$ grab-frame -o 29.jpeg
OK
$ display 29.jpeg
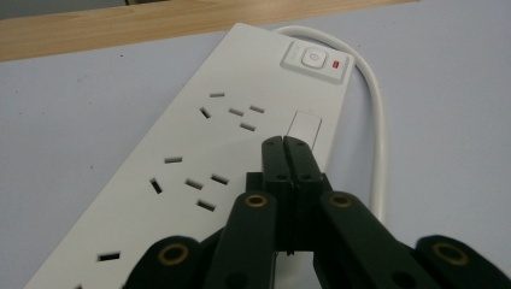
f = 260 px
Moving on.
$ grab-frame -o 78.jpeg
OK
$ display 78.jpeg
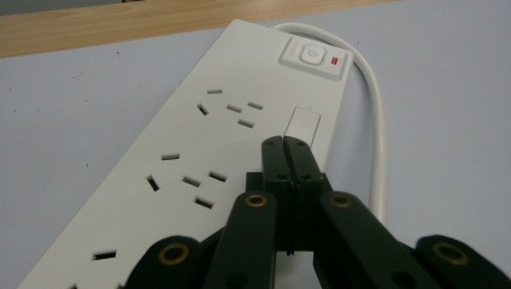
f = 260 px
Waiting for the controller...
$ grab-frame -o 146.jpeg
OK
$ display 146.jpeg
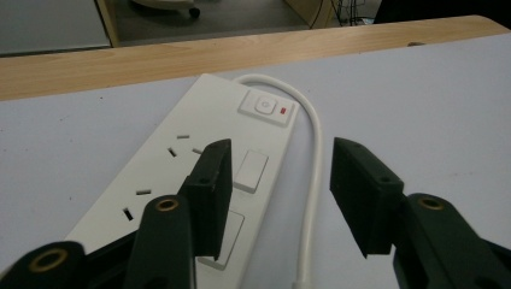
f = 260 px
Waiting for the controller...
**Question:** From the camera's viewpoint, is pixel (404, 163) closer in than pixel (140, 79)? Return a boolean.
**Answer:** True

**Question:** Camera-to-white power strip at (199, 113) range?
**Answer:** ~18.6 centimetres.

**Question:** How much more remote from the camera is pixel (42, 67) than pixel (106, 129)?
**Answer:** ~6.5 centimetres.

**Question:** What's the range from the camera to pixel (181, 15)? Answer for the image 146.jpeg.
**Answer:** ~157.4 centimetres.

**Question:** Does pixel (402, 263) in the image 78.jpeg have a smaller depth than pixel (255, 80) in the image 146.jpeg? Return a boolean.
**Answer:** True

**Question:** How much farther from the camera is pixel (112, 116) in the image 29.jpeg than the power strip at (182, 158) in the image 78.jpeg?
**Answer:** 4.5 centimetres.

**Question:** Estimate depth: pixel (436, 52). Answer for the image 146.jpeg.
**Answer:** ~34.2 centimetres.

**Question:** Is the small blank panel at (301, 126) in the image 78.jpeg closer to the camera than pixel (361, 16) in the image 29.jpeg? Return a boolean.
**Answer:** True

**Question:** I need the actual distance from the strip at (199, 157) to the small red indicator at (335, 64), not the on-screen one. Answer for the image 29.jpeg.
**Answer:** ~10.0 centimetres.

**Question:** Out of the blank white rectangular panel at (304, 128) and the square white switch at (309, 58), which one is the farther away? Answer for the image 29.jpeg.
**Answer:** The square white switch.

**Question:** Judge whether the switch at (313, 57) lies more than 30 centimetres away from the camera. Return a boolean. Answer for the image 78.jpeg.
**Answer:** False

